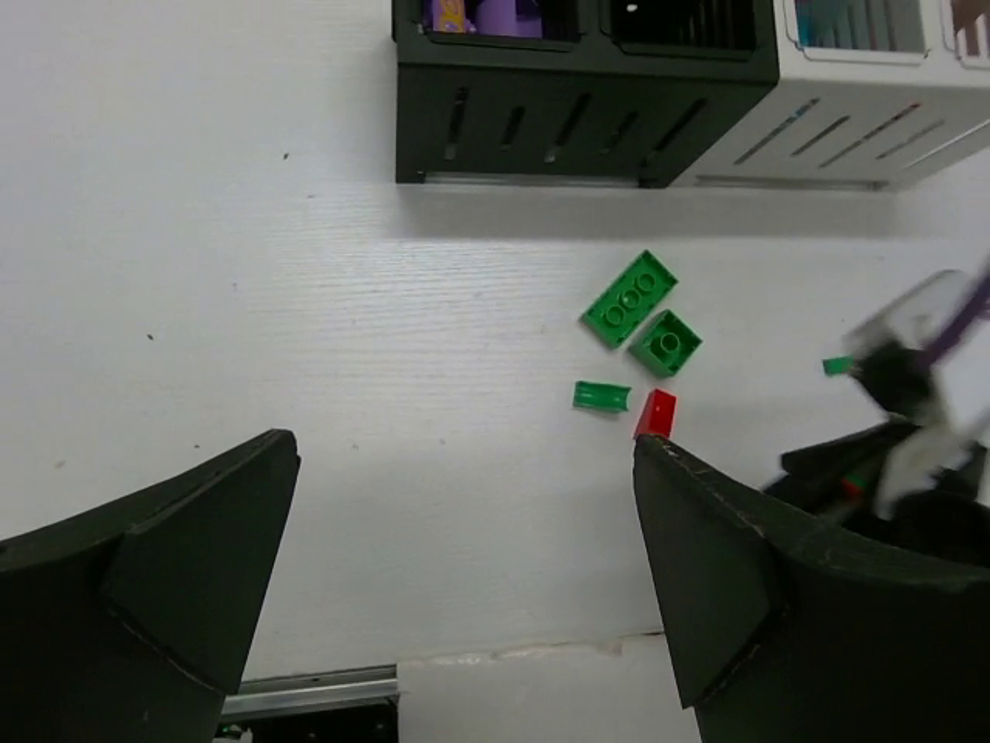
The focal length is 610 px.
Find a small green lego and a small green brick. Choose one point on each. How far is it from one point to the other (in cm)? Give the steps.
Small green lego: at (593, 395), depth ≈ 39.5 cm
Small green brick: at (669, 344), depth ≈ 40.3 cm
Difference in the image plane ≈ 6.2 cm
Depth difference = 40.3 - 39.5 = 0.8 cm
Distance = sqrt(difference in the image plane^2 + depth difference^2) = sqrt(6.2^2 + 0.8^2) = 6.3 cm
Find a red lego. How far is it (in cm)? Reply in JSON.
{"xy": [658, 414], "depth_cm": 39.4}
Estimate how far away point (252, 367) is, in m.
0.373
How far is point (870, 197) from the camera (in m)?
0.451
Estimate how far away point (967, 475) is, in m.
0.238
